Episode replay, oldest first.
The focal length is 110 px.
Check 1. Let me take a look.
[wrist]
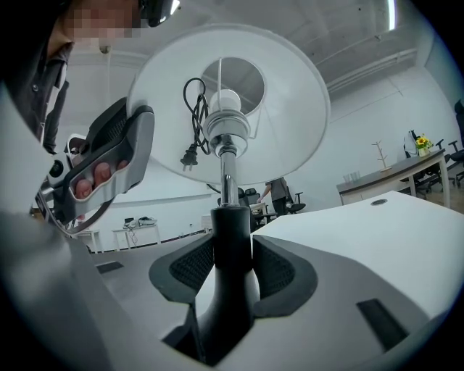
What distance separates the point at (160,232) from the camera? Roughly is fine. 306 cm
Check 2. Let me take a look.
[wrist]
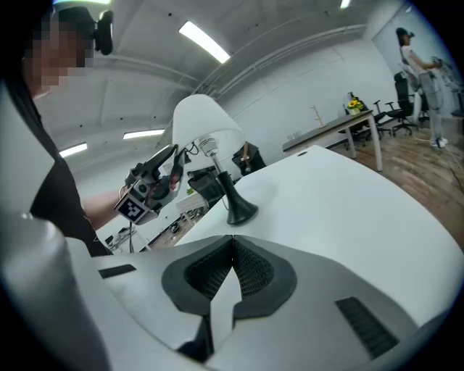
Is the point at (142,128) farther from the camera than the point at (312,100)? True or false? true
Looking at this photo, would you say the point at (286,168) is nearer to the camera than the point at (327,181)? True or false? false
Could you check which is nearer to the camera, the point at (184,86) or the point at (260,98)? the point at (184,86)
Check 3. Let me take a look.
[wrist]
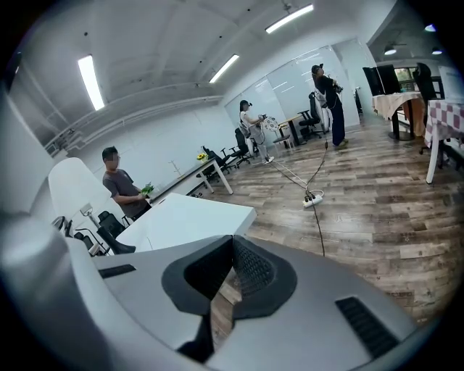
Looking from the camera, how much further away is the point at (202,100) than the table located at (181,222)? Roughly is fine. 287 cm
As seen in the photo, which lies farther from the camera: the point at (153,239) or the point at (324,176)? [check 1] the point at (153,239)
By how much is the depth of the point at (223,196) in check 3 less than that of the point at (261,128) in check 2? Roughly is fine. 81 cm
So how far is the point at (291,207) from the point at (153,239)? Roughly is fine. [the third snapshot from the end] 407 cm
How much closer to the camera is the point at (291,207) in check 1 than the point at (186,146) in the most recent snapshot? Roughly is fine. 69 cm
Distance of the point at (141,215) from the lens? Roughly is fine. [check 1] 279 cm
